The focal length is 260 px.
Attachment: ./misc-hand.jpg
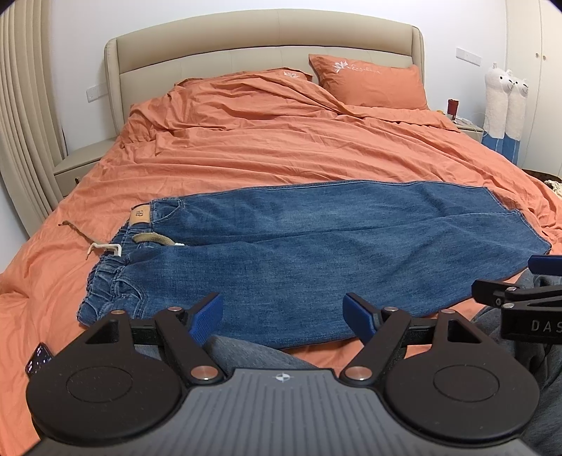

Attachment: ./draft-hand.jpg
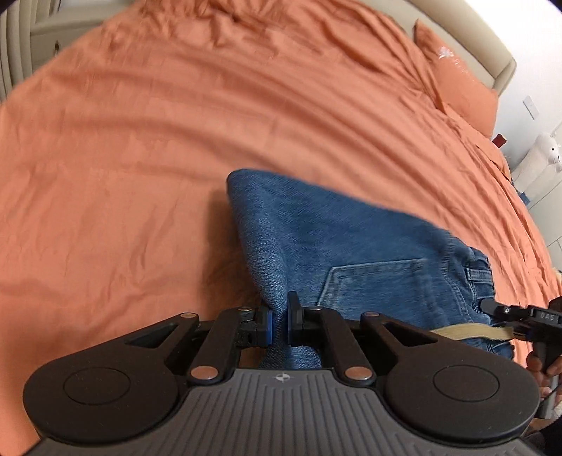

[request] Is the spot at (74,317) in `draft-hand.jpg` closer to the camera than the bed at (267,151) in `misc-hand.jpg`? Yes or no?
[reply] Yes
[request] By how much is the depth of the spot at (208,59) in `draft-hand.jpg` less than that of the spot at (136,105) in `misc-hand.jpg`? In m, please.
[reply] 0.767
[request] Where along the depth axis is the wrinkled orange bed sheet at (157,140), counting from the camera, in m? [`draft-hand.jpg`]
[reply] 0.213
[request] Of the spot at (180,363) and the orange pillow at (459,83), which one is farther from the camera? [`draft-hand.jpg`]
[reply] orange pillow at (459,83)
